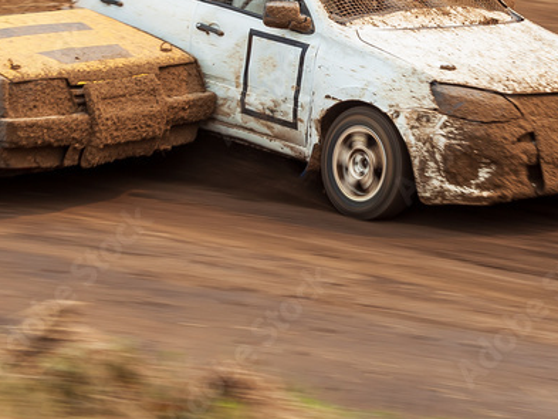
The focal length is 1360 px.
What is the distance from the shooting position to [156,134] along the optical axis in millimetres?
7966

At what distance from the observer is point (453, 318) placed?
6327 mm

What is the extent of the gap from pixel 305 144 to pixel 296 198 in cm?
37

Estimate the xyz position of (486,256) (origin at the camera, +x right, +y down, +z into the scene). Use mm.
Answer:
(1078, 239, 7316)

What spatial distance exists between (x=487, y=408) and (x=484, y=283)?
1.57 m

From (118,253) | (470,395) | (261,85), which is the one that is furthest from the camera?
(261,85)

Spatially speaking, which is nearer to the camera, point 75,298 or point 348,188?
point 75,298

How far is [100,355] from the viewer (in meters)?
5.36

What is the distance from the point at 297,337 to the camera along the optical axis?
5.95 metres

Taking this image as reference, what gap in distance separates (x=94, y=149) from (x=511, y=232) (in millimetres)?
2380

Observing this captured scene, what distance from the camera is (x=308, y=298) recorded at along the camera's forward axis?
6415mm

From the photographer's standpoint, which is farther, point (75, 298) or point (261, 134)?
point (261, 134)

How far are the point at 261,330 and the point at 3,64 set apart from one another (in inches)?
94.1

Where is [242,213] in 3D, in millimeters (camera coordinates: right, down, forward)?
(-213, 24, 7830)

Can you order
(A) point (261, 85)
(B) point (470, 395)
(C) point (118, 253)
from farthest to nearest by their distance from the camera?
(A) point (261, 85), (C) point (118, 253), (B) point (470, 395)

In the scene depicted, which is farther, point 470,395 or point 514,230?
point 514,230

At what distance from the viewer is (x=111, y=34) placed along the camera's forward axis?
27.0ft

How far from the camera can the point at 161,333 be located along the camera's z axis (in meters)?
5.85

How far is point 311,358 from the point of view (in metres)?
5.74

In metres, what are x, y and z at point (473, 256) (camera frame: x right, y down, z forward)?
(1.01, 0.24, 7.30)

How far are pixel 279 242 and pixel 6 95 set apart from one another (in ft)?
5.45

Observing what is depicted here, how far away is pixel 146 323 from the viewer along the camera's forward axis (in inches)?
235

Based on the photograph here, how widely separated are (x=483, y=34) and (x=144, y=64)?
2.02 meters
